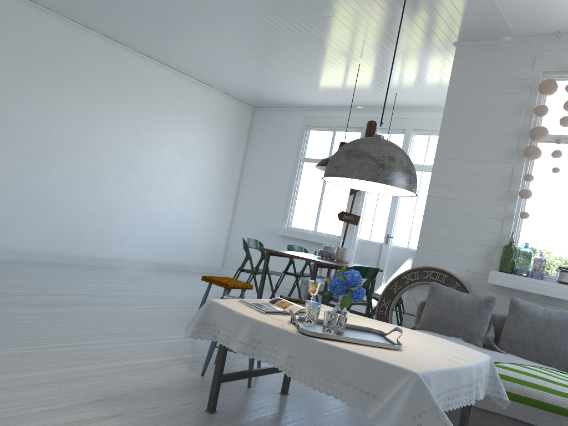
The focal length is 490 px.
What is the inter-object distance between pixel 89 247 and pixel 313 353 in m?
6.62

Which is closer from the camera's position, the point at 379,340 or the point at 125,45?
the point at 379,340

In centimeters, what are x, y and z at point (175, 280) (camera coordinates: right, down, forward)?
(-183, 100, 830)

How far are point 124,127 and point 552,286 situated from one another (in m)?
6.79

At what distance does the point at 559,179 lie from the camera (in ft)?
15.9

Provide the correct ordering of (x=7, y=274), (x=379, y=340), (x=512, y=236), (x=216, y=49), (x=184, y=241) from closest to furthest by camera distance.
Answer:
(x=379, y=340), (x=512, y=236), (x=7, y=274), (x=216, y=49), (x=184, y=241)

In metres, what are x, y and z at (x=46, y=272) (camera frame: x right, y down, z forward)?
(-3.25, 0.69, 6.73)

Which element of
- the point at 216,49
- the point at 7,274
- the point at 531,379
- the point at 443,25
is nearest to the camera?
the point at 531,379

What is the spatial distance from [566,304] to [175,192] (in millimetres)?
6840

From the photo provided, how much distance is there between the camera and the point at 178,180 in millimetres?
9394

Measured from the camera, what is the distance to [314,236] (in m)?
9.10

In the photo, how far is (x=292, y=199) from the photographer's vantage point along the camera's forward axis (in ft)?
32.0

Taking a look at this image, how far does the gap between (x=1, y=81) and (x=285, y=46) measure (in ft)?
13.0

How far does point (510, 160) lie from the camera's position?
5.09 meters

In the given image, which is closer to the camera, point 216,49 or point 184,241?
point 216,49

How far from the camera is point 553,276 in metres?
4.77

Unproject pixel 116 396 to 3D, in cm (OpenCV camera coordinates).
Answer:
(-105, 109, 307)

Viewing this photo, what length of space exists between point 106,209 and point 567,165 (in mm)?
6759

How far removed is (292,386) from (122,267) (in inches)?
221

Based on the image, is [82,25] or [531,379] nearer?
[531,379]

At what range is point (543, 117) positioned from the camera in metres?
5.01

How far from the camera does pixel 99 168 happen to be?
8.10 meters

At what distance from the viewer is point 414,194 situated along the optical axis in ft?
10.1
